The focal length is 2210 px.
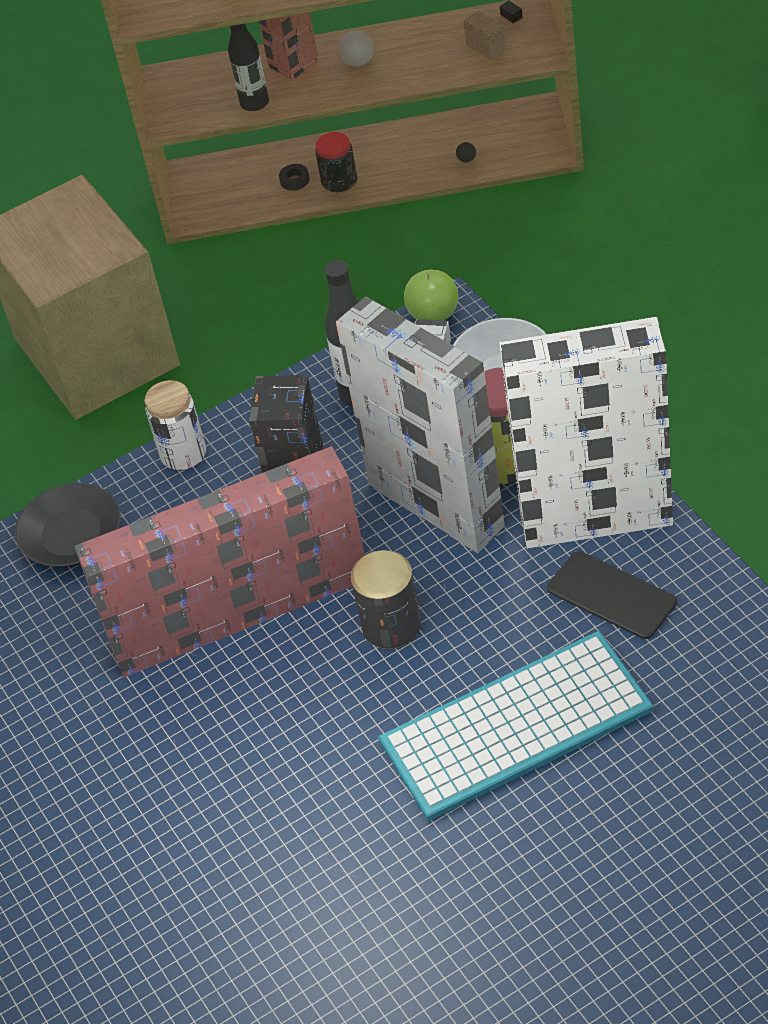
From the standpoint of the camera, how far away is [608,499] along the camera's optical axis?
2.740m

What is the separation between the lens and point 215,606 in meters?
2.717

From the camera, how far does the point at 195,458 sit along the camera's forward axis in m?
2.944

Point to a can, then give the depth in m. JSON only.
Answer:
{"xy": [386, 599], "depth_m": 2.642}

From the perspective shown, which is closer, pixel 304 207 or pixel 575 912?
pixel 575 912

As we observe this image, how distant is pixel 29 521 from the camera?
9.558ft

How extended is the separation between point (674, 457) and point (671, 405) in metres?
0.131

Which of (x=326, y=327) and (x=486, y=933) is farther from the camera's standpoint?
(x=326, y=327)

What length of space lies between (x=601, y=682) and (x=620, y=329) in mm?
419

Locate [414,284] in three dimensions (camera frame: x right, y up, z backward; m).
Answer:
(0.042, 0.312, -3.036)

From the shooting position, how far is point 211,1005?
8.003 feet

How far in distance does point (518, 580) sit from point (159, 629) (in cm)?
45.1

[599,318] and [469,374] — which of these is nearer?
[469,374]

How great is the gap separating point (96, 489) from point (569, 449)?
2.168ft

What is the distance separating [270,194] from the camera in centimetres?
469.6

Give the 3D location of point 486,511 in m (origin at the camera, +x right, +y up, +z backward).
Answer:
(0.128, 0.001, -2.766)

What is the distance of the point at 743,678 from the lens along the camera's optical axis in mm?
2629

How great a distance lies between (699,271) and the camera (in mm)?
4408

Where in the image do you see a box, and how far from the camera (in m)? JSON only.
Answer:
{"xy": [224, 561], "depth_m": 2.666}
